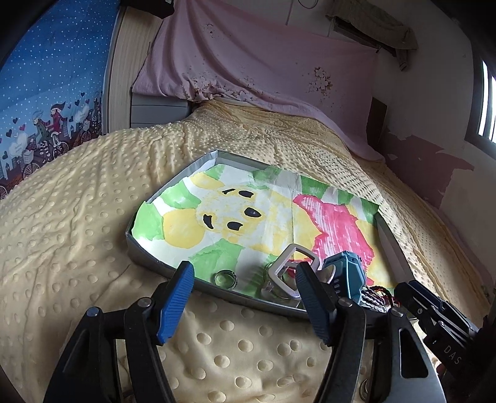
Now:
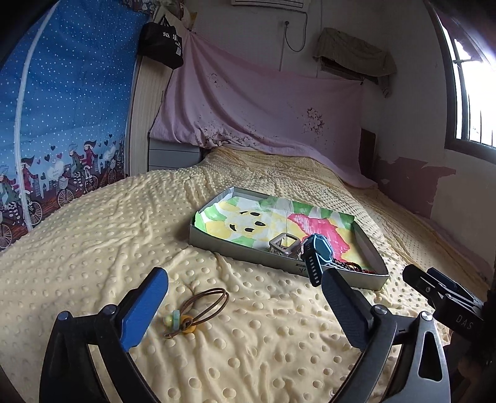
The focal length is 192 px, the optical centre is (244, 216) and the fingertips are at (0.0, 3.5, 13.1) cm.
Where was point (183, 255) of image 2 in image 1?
[116, 290]
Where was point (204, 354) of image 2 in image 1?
out of view
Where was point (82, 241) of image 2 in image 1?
[4, 261]
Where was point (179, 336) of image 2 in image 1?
out of view
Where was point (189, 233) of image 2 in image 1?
[126, 245]
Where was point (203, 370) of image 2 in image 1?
out of view
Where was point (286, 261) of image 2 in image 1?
[294, 311]
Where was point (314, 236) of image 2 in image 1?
[345, 258]
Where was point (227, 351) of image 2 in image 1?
out of view
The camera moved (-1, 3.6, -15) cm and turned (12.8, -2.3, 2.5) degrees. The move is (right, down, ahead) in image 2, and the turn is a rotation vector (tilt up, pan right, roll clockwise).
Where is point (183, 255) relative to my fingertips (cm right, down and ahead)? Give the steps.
In image 1: (116, 290)
Lens distortion: too large to triangulate
Depth by eye ≈ 25.6 cm
Right of the camera ≈ -8.6 cm
Down from the camera ≈ 5.5 cm
Offset = (right, down, depth) - fingertips = (-8.6, 5.5, 25.6) - (0.0, 3.5, 13.1) = (-8.6, 2.0, 12.5) cm
Between the fingers? no
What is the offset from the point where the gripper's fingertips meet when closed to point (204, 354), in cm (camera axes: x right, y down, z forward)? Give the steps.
In image 1: out of view, so can't triangulate
Depth by eye ≈ 12.9 cm
Right of the camera ≈ -3.4 cm
Down from the camera ≈ 11.7 cm
Offset = (right, down, depth) - fingertips = (-3.4, 11.7, 12.9) - (0.0, 3.5, 13.1) = (-3.4, 8.2, -0.2) cm
Between the fingers? no
